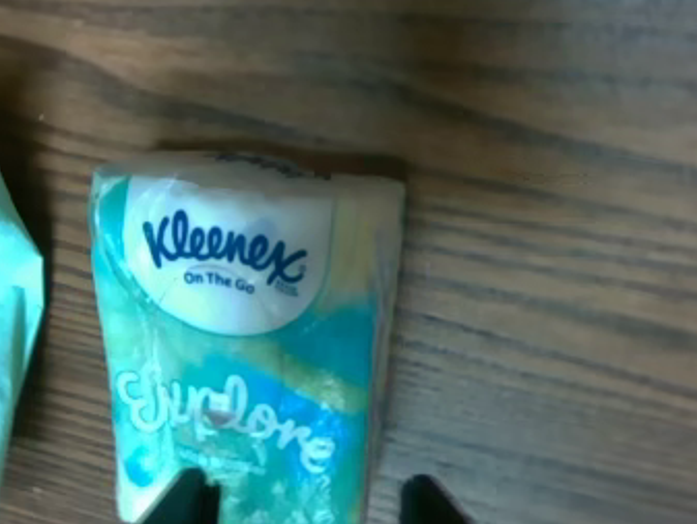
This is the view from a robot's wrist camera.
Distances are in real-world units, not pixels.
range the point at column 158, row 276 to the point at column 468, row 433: 7.4 cm
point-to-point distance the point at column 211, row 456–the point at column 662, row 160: 9.6 cm
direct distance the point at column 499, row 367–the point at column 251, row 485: 5.5 cm
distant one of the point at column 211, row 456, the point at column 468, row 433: the point at column 468, row 433
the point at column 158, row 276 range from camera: 11.3 cm
